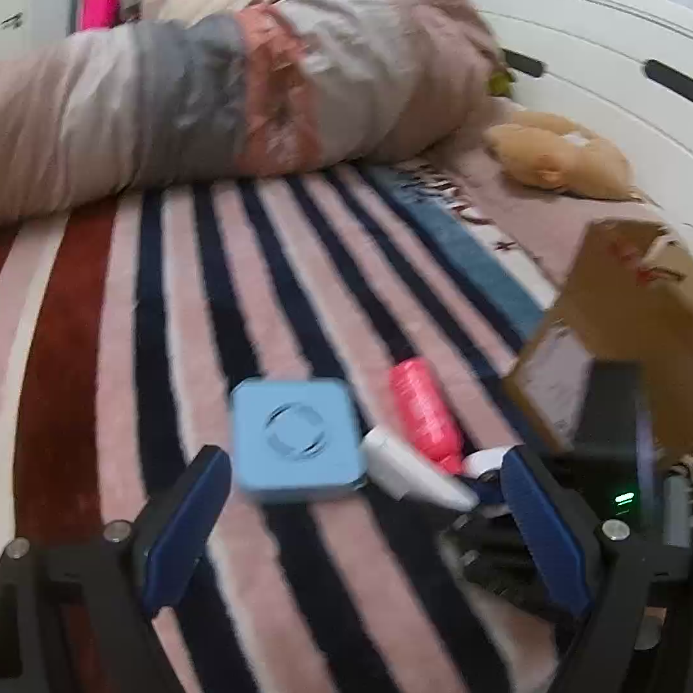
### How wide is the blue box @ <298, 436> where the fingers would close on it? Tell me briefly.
About 8.2 centimeters across.

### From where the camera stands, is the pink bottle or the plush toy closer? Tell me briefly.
Closer: the pink bottle

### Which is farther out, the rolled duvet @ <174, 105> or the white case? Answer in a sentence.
It would be the rolled duvet.

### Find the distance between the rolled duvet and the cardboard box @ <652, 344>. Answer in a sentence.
It's about 53.6 centimeters.

